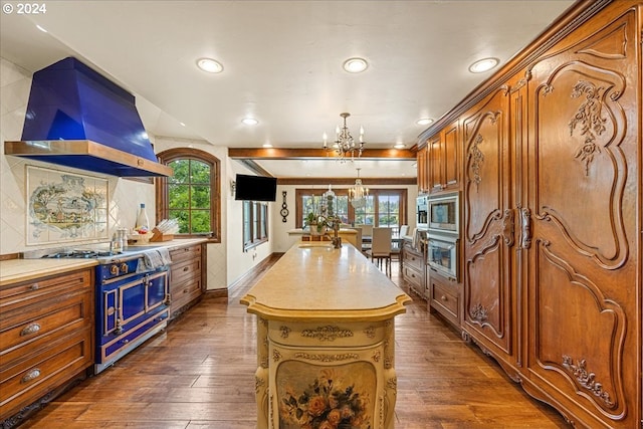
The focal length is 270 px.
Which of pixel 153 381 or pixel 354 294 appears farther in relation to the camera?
pixel 153 381

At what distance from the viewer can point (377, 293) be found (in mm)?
1212

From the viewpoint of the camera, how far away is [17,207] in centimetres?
216

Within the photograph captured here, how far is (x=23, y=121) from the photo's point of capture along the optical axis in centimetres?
222

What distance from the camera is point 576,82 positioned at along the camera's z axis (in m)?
1.52

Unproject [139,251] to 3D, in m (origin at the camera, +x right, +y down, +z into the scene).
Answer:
(-1.81, 0.37, 2.69)

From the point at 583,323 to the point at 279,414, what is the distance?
1673mm

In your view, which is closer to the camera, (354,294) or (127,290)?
(354,294)

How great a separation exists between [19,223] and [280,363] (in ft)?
8.39

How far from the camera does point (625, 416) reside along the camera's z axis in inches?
50.8

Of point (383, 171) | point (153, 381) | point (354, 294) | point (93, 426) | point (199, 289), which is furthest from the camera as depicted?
point (383, 171)

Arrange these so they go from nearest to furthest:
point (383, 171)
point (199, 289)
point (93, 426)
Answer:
point (93, 426), point (199, 289), point (383, 171)

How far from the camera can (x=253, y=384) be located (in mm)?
2131

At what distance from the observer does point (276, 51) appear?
72.1 inches

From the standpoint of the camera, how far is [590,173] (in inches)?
56.9

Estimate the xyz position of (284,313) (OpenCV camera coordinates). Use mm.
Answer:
(-136, 370, 1008)

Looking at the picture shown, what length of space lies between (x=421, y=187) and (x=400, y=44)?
97.1 inches

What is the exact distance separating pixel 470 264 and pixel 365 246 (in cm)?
472

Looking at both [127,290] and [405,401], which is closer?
[405,401]

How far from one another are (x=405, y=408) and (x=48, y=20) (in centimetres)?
323

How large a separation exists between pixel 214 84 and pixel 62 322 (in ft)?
6.96

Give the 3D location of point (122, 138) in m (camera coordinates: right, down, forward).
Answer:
(-1.91, -0.73, 2.60)

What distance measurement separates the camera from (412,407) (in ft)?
6.11
